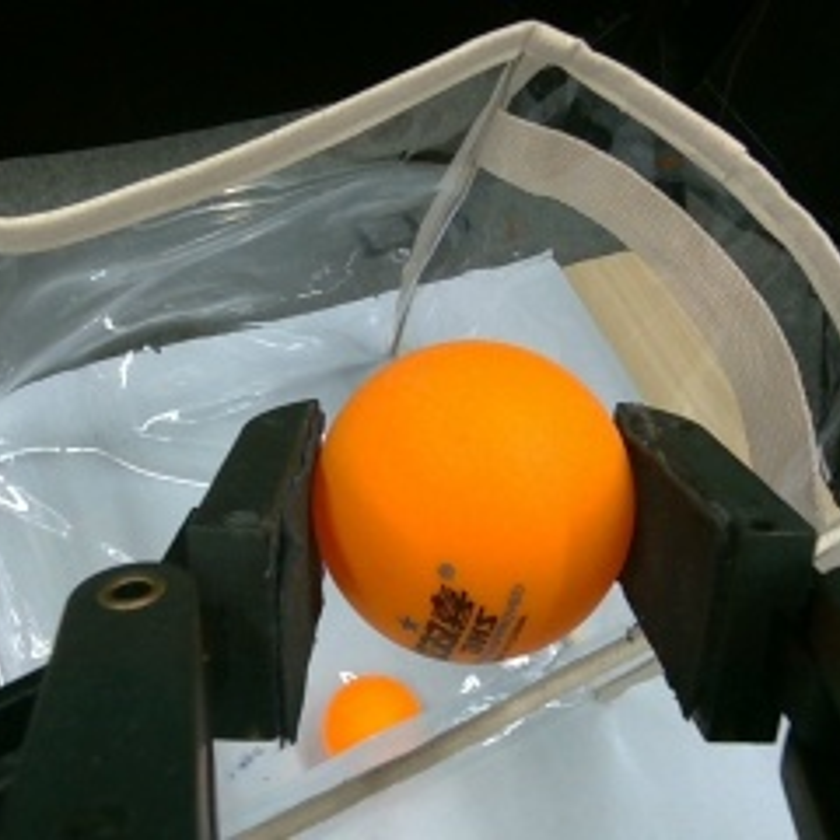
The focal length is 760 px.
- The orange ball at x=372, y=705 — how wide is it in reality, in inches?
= 0.9
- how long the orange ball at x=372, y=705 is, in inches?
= 1.4
